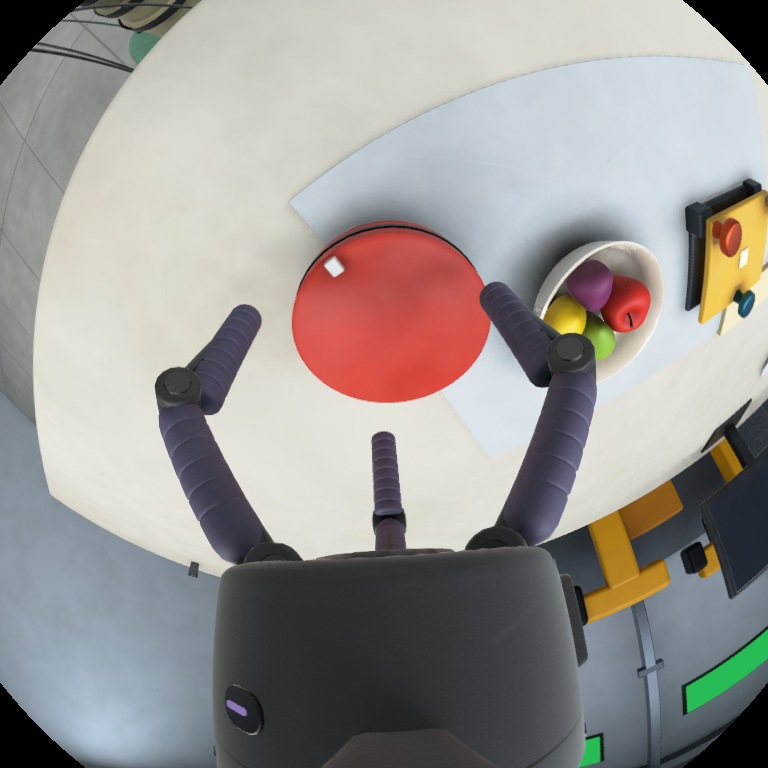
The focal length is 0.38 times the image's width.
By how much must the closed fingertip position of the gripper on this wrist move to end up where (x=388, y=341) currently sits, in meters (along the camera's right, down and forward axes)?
(0.007, -0.012, 0.028)

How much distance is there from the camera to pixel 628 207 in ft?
0.513

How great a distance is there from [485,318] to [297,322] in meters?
0.100

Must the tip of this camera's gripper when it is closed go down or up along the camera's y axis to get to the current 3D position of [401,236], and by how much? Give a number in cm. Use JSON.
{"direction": "up", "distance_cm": 5.4}

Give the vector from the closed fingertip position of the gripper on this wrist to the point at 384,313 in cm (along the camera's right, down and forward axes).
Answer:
(0.4, -2.4, 1.6)

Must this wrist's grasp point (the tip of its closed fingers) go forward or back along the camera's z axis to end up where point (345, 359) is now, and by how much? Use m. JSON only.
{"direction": "forward", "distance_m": 0.035}

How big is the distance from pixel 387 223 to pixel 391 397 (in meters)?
0.105

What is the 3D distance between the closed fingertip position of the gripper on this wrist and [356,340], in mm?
31

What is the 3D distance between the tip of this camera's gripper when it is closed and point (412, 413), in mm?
202

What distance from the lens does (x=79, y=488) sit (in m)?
0.549

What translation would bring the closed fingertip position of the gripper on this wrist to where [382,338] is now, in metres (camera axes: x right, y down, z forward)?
(0.003, -0.013, 0.027)

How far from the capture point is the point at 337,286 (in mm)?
133

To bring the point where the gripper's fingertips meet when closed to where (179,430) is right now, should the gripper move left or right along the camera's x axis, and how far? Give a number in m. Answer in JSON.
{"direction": "left", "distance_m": 0.046}

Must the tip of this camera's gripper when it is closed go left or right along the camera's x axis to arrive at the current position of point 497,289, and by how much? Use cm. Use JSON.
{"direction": "right", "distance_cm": 4.6}

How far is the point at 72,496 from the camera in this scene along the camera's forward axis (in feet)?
2.078

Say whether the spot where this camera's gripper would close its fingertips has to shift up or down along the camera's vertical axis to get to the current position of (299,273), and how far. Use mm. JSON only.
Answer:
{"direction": "up", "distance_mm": 73}

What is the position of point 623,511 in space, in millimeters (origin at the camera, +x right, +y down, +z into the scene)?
(2072, 1103, 1768)

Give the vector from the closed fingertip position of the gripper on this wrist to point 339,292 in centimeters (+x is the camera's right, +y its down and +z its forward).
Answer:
(-1.7, -3.3, 0.6)

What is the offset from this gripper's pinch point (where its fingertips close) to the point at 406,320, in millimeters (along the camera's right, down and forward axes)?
(16, -22, 19)
